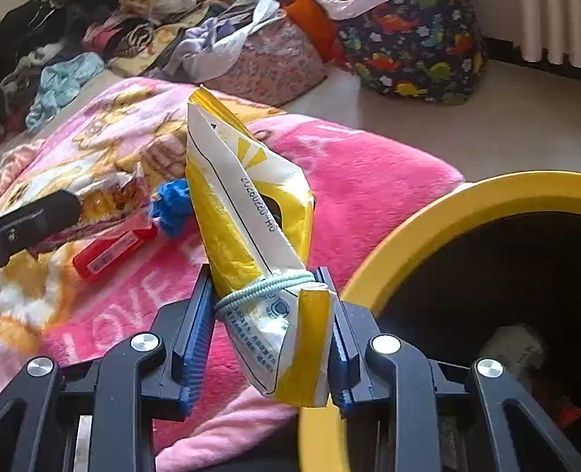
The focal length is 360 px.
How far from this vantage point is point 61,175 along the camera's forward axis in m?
0.54

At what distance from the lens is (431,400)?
0.06 m

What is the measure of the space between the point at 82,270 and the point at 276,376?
0.927 feet

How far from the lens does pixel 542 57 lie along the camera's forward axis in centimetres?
87.3

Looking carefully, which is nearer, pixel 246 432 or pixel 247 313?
pixel 247 313

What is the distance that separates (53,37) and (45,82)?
0.36 m

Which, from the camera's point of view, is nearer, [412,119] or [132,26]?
[412,119]

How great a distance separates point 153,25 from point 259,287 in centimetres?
180.9

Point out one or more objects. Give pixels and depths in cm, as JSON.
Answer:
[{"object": "yellow packet", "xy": [253, 237], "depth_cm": 11.4}, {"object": "yellow-rimmed bin", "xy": [555, 193], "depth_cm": 18.8}]

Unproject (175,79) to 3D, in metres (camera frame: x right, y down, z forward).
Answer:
(-0.519, -0.703, 1.431)

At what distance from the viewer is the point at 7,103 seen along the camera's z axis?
1.21 meters

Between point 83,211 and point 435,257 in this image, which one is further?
point 435,257

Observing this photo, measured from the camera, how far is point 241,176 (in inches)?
4.70

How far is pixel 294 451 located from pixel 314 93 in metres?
1.43

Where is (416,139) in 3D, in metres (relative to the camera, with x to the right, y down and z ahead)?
(0.399, -0.292, 1.032)

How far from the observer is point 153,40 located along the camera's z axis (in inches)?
56.26

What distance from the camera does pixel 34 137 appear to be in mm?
999

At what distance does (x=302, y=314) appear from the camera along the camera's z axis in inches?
3.43
